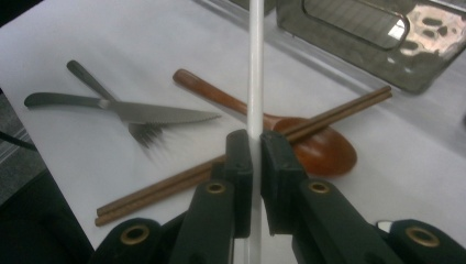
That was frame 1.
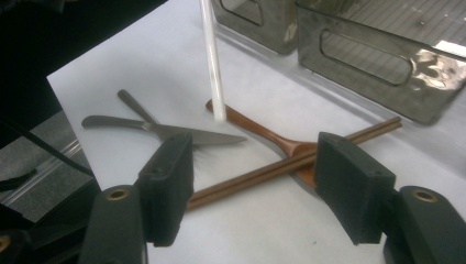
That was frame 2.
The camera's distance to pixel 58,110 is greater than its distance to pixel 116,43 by 87 centimetres.
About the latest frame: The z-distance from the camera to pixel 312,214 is 19 centimetres.
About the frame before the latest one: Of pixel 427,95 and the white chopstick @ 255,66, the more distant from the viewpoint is pixel 427,95.
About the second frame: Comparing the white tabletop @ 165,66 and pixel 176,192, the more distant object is the white tabletop @ 165,66.
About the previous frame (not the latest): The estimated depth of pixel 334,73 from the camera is 22 centimetres.
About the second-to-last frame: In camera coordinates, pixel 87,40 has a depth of 30 centimetres.
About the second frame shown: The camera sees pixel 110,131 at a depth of 30 centimetres.
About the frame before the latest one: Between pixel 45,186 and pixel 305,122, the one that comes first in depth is pixel 305,122.
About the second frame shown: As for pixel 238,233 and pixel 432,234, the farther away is pixel 238,233.
